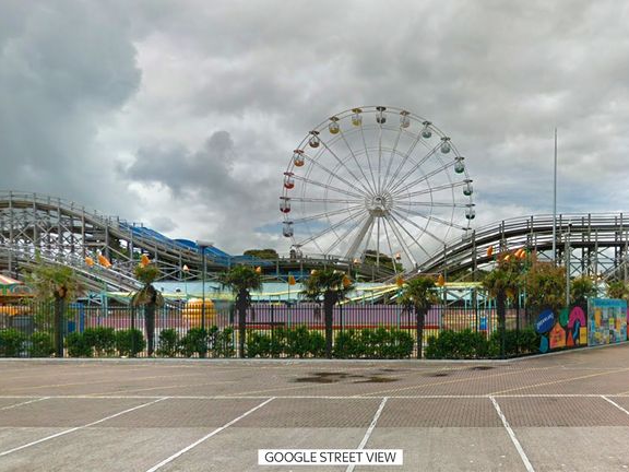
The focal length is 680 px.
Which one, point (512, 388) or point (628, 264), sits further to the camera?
point (628, 264)

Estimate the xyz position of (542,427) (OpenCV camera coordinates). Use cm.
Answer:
(381, 321, 1129)

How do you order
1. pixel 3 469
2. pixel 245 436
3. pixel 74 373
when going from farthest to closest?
pixel 74 373
pixel 245 436
pixel 3 469

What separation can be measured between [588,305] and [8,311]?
2649 centimetres

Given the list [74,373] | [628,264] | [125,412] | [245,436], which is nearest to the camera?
[245,436]

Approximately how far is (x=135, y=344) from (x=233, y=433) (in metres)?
17.1

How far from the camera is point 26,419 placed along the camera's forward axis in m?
13.1

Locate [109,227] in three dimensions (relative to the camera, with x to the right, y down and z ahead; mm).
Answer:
(-23041, -918, 77042)

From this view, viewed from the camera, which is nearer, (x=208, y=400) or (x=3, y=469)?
(x=3, y=469)

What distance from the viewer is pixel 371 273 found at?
260ft

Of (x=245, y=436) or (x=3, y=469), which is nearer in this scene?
(x=3, y=469)

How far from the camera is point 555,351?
1107 inches

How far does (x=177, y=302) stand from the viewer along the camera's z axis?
45154 mm

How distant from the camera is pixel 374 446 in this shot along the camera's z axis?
1004 cm

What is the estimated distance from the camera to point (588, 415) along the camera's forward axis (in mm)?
12412

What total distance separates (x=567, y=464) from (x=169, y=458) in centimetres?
534

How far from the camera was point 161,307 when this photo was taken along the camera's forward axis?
95.4ft

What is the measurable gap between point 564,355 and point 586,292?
1105 cm

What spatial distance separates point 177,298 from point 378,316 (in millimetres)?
23809

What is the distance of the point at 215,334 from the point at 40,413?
1337 centimetres

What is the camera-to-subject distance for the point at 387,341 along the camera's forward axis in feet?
84.3

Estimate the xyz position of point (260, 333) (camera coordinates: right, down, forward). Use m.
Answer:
(-2.14, 3.88, 27.01)

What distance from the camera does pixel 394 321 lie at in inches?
1301
